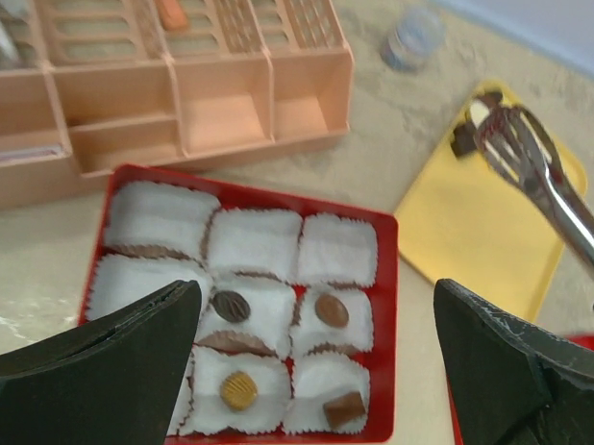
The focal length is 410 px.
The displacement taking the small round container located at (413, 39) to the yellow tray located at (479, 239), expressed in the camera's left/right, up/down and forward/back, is 0.083 m right, 0.234 m down and 0.021 m forward.
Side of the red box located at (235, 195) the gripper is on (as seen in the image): right
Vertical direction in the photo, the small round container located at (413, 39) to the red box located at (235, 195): down.
